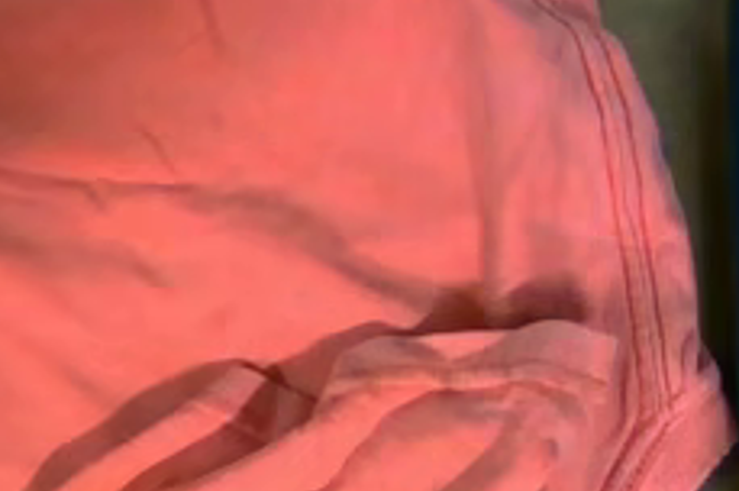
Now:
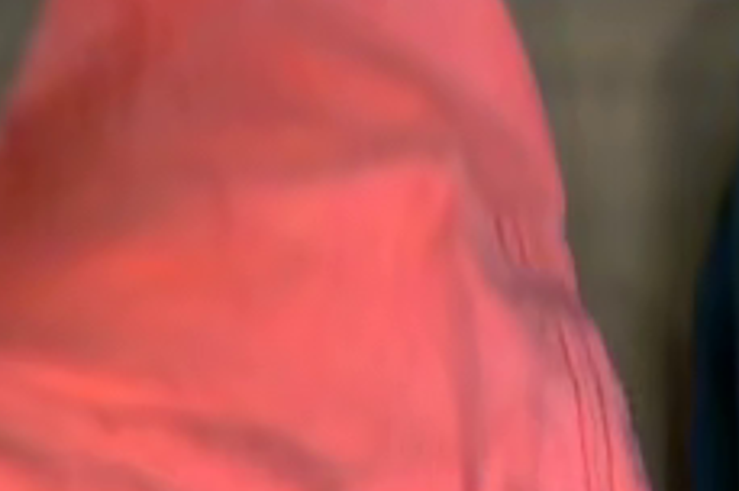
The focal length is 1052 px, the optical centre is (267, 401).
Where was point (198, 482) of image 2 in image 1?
[194, 255]
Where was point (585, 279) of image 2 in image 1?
out of view
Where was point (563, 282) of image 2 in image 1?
out of view
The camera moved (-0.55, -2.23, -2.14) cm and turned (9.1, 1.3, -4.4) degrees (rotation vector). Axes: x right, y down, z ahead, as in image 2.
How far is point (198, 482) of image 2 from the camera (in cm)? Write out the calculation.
Match in image 1: (194, 255)
Lens distortion: small
Without the rotation = (194, 255) rotated by (-9.1, -1.3, 4.4) degrees = (176, 417)
Disparity in y = 417 - 482 = -65 px
Pixels from centre = 417 - 401 = 16 px
Depth = (focal length * move down - pixels from centre * move ahead) / disparity = (1052 * (-2.23) - 16 * (-2.14)) / (-65) = (-2345.96 - (-34.24)) / (-65) = -2311.72 / (-65) = 35.6 cm
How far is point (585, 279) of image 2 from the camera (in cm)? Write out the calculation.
Match in image 1: out of view, so can't triangulate
Depth by eye ≈ 34.8 cm
